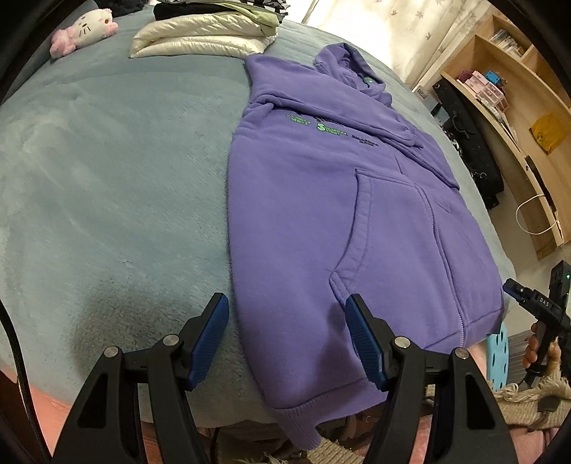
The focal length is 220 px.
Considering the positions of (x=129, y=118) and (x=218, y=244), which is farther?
(x=129, y=118)

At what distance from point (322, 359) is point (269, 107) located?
267mm

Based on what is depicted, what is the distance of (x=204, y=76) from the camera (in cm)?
25.1

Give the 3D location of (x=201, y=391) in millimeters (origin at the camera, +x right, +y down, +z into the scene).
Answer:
(-45, 80, 93)

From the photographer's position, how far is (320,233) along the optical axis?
0.533 feet

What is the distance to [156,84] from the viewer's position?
0.212 m

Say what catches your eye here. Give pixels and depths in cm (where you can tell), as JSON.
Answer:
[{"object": "purple hoodie", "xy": [339, 213], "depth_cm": 18.0}, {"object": "grey-blue bed", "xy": [106, 178], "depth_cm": 13.6}, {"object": "plush toy", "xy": [85, 30]}]

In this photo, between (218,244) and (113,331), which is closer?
(113,331)

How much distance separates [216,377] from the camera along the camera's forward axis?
0.324 ft

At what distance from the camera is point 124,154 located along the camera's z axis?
151 mm

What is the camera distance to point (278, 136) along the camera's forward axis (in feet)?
0.711

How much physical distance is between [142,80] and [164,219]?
0.266 meters

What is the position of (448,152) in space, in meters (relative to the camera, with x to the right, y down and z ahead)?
(0.560, -0.308, 0.549)

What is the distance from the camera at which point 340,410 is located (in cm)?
10.3

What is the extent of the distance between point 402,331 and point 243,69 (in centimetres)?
44.1

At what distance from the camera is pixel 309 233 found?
16.0 cm

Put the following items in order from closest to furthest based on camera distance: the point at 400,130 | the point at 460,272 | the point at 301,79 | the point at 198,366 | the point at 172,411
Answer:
the point at 172,411
the point at 198,366
the point at 460,272
the point at 301,79
the point at 400,130

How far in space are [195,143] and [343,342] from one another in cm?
20.7
